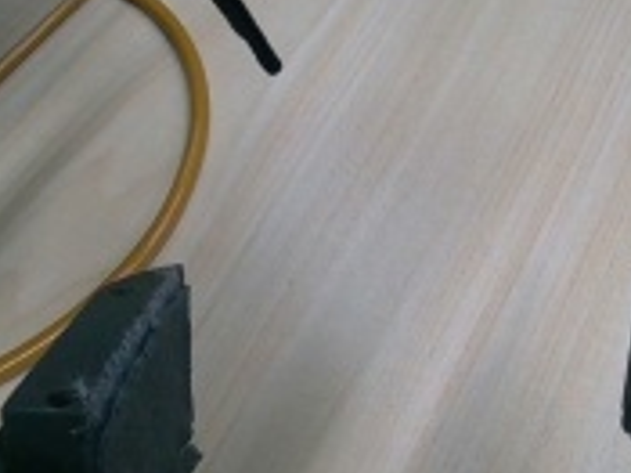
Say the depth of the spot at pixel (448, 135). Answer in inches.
Maybe 8.0 in.
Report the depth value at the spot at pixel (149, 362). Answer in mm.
Close to 85 mm.
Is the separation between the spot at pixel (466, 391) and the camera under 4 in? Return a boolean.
False
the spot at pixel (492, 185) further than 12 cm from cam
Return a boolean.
True
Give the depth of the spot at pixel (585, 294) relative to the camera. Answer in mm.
The camera is 175 mm from the spot at pixel (585, 294).
